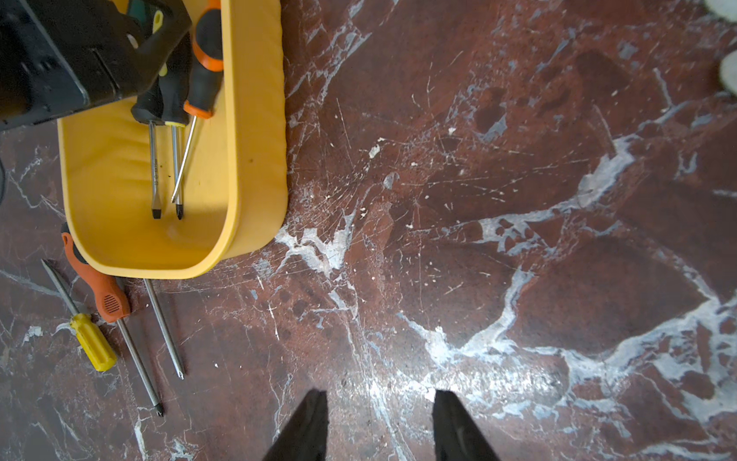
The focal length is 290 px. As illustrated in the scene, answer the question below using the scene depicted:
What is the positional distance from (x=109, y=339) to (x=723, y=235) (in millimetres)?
498

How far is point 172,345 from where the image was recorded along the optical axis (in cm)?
28.0

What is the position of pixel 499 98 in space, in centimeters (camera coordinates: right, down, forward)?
(7.8, -7.3, 17.3)

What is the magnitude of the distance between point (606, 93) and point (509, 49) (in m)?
0.06

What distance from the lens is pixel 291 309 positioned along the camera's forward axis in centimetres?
23.3

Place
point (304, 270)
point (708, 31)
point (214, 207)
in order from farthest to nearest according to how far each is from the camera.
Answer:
point (214, 207)
point (304, 270)
point (708, 31)

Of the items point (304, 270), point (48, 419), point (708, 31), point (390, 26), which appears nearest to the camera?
point (708, 31)

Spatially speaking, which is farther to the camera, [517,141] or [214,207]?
[214,207]

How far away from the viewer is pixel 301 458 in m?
0.07

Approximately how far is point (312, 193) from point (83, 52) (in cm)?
13.0

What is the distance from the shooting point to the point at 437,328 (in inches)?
7.54

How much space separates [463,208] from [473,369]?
0.10 metres

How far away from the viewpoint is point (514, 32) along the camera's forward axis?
16.9 cm

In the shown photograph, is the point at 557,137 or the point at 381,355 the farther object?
the point at 381,355

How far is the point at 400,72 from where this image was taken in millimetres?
194

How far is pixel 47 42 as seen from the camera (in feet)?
0.42

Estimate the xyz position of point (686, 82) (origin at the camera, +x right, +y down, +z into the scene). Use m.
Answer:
(0.158, -0.068, 0.141)

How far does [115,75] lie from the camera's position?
14.6 cm

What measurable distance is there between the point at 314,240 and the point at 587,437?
0.20 metres

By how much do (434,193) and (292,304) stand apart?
5.36 inches

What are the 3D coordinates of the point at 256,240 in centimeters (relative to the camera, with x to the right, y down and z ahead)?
(-7.6, 0.6, 20.3)

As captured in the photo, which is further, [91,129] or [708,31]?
[91,129]

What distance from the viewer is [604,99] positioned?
15.4 centimetres
